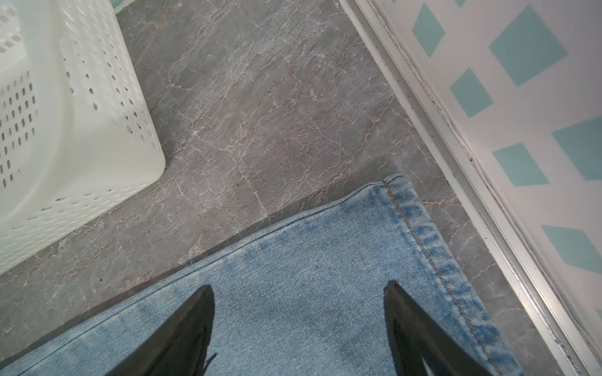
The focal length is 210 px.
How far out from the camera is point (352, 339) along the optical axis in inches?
5.91

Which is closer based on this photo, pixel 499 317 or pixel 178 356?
pixel 178 356

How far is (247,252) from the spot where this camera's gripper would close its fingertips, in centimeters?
8.6

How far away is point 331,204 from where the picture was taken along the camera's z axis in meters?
0.164

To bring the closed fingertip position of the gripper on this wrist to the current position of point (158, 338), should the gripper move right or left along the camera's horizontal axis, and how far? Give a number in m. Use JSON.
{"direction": "left", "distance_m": 0.044}

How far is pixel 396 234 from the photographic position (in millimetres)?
154

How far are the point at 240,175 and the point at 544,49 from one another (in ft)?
0.657

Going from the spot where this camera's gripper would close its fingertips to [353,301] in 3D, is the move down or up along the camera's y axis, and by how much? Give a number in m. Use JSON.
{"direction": "down", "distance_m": 0.029}

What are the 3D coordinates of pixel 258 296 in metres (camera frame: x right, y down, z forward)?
(-0.031, 0.082, 0.166)

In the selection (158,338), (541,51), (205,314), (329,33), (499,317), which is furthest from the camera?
(329,33)

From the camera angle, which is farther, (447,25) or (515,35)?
(447,25)

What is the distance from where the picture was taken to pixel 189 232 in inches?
7.19

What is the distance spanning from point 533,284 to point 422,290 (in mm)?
71

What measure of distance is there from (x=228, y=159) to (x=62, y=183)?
0.101m

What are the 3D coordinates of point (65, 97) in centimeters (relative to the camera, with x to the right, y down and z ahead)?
(-9.5, -3.4, 8.7)

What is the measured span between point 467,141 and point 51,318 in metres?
0.411

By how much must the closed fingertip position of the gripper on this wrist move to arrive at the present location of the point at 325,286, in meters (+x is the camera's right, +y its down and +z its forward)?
(0.021, 0.021, 0.064)

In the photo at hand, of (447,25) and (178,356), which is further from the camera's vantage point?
(447,25)

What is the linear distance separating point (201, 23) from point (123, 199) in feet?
0.558

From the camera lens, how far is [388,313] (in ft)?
0.304

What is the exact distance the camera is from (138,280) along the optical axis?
18.6 centimetres

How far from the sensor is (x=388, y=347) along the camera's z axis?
14.6cm

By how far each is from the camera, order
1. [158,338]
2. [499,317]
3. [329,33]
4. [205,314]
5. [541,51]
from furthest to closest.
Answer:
[329,33], [499,317], [541,51], [205,314], [158,338]

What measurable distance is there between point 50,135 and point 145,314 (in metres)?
0.162

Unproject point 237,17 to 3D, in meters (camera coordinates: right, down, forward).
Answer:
(-0.056, -0.148, 0.199)

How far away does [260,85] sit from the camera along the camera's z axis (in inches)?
7.35

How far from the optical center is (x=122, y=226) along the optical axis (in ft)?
0.639
